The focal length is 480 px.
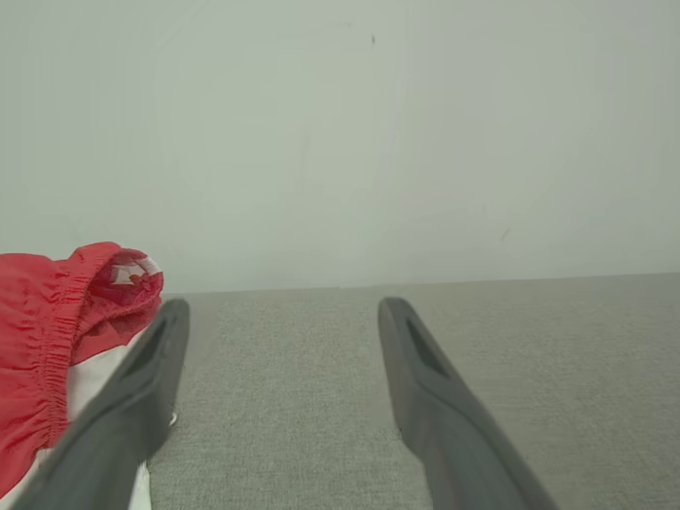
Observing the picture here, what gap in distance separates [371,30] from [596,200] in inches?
14.39

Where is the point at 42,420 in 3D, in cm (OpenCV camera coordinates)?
(-15.5, 8.6, 22.1)

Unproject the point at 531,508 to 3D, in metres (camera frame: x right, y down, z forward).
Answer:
(0.026, 0.034, 0.062)

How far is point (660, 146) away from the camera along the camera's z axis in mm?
651

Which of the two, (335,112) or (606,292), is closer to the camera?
(606,292)

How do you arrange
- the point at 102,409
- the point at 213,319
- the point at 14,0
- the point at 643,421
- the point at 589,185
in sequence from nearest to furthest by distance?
the point at 102,409, the point at 643,421, the point at 213,319, the point at 14,0, the point at 589,185

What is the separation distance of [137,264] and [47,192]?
34.9 centimetres

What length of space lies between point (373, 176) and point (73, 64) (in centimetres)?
39.9

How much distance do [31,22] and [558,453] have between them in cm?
68.9

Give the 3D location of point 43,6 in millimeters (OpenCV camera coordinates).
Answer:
(-351, -298, 542)

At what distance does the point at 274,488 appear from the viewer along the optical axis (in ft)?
0.789

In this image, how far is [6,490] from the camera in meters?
0.192

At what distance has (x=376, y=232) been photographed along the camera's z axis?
657mm

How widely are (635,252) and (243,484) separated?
0.656m

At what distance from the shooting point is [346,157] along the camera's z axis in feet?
2.045

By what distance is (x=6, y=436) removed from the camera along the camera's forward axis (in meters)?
0.209

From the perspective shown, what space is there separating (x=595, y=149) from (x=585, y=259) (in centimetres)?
14.8

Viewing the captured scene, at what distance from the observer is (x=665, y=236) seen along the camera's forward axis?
69.2 cm

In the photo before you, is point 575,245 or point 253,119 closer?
point 253,119

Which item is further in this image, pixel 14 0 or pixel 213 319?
pixel 14 0

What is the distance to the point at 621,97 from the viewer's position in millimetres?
630

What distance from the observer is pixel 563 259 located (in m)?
0.691

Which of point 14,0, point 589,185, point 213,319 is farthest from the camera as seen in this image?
point 589,185
